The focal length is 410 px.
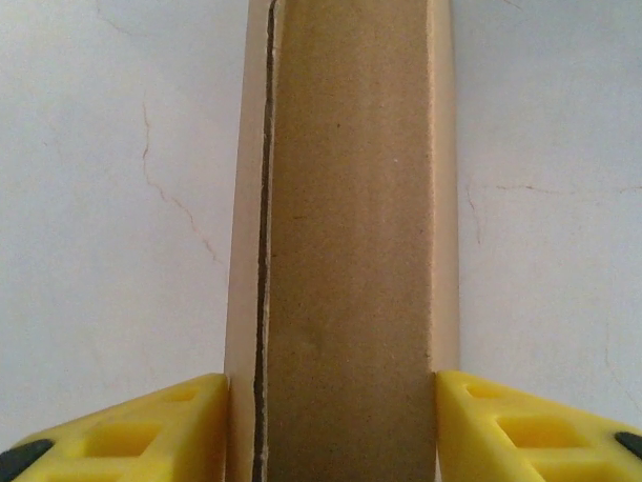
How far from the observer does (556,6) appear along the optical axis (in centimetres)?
25.9

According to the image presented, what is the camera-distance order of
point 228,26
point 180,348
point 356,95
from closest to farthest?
point 356,95
point 180,348
point 228,26

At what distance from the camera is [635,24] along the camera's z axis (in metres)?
0.244

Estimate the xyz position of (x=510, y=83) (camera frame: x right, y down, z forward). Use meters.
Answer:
(0.119, -0.099, 0.257)

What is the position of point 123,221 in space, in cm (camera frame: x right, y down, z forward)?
(-15.2, -1.5, 31.8)

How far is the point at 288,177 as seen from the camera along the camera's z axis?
0.302 feet

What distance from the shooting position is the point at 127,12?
14.22 inches

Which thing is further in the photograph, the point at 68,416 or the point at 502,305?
the point at 68,416

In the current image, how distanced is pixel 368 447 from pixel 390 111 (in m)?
0.074

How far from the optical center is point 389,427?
0.087 metres

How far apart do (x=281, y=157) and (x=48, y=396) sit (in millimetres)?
317

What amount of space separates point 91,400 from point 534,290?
0.304 m

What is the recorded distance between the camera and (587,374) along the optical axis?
216 millimetres

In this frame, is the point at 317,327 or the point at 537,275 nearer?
the point at 317,327

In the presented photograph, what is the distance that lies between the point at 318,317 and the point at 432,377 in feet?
0.091

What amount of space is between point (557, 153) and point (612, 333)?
105 mm

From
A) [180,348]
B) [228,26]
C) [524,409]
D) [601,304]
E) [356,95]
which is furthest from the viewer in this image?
[228,26]

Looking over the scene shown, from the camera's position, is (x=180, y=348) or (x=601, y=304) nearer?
(x=601, y=304)

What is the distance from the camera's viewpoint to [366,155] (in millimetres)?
94

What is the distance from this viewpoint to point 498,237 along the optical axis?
24.2 centimetres

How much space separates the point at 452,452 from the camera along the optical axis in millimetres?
80

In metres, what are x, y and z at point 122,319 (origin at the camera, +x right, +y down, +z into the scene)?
(-0.145, 0.057, 0.301)
